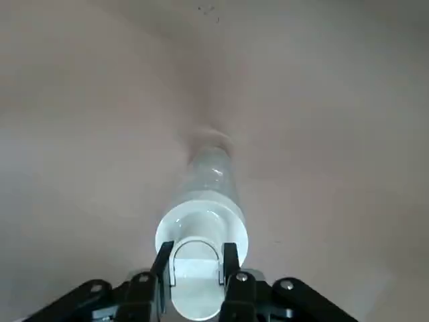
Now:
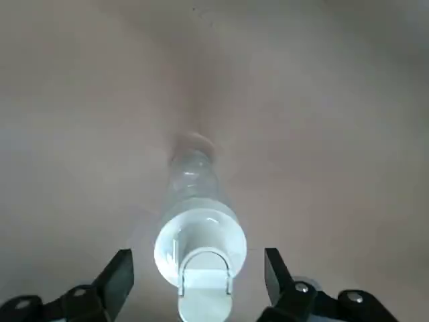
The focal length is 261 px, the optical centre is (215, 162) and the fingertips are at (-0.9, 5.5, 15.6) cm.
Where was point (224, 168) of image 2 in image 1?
[243, 163]
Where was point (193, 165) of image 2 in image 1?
[206, 161]
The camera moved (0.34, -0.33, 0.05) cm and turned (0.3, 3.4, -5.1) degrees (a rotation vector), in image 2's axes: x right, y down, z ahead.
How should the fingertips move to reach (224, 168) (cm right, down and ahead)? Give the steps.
Same point in image 1: (243, 163)
Lens distortion: small
Corrected for the turn = (243, 163) rotated by (-0.3, -3.4, 5.1) degrees = (227, 166)
Disparity in x = 227 − 224 = 3 px, too small to triangulate
Estimated depth ≈ 38.9 cm
Right of the camera = (x − centre x) × depth ÷ focal length = (224 − 215) × 38.9 ÷ 261 = 1.3 cm
Down from the camera = (y − centre y) × depth ÷ focal length = (168 − 162) × 38.9 ÷ 261 = 0.9 cm
Offset = (right, down, depth) − fingertips = (1.3, 0.9, 38.9) − (-0.9, 5.5, 15.6) = (2.2, -4.6, 23.3) cm
If I closed now, would that point be between the fingertips? no
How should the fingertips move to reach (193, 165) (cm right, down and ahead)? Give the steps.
Same point in image 1: (206, 161)
Lens distortion: small
Corrected for the turn = (206, 161) rotated by (-0.3, -3.4, 5.1) degrees = (191, 161)
Disparity in y = 161 − 165 = -4 px, too small to triangulate
Estimated depth ≈ 31.2 cm
Right of the camera = (x − centre x) × depth ÷ focal length = (193 − 215) × 31.2 ÷ 261 = -2.6 cm
Down from the camera = (y − centre y) × depth ÷ focal length = (165 − 162) × 31.2 ÷ 261 = 0.4 cm
Offset = (right, down, depth) − fingertips = (-2.6, 0.4, 31.2) − (-0.9, 5.5, 15.6) = (-1.7, -5.1, 15.6) cm
If I closed now, would that point be between the fingertips? no
